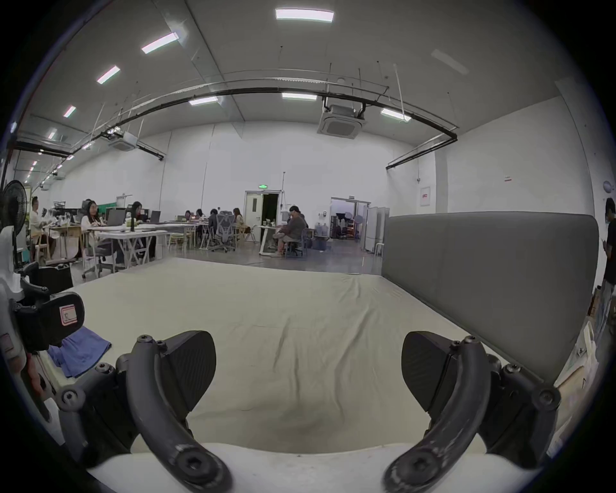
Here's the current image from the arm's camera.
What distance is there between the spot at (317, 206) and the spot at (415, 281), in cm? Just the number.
650.9
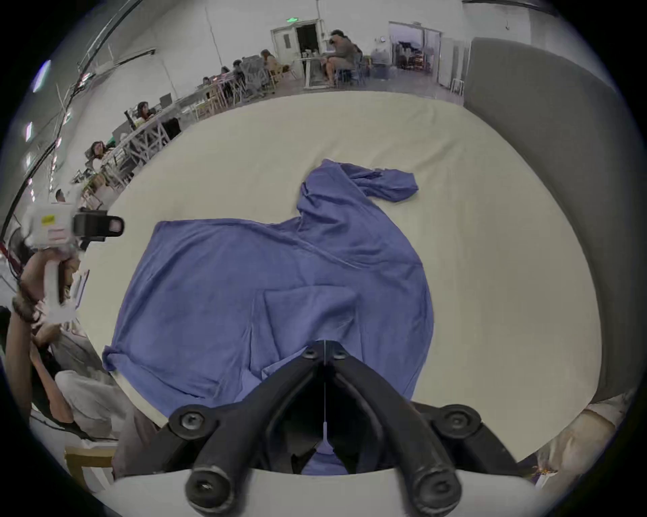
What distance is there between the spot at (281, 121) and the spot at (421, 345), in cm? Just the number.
79.0
